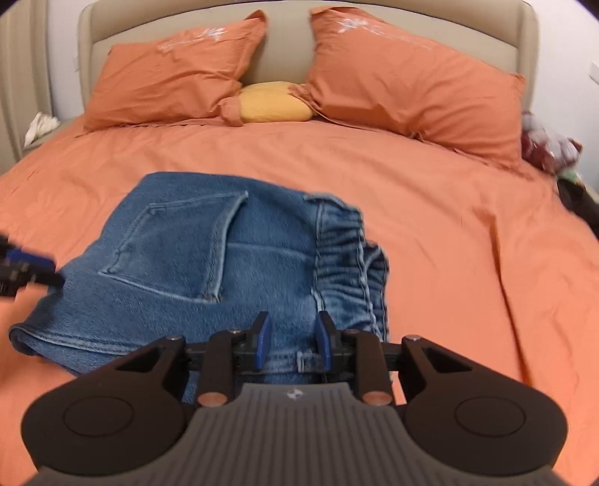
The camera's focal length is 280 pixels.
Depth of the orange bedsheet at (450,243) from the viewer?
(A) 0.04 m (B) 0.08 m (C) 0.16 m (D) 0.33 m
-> D
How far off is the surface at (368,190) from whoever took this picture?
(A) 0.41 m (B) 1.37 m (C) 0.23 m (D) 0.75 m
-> A
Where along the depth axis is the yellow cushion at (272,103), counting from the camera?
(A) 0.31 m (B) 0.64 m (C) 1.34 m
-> B
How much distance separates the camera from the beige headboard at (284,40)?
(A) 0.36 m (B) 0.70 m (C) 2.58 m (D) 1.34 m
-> B
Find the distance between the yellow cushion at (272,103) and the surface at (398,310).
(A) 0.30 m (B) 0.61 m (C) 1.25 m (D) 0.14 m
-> B
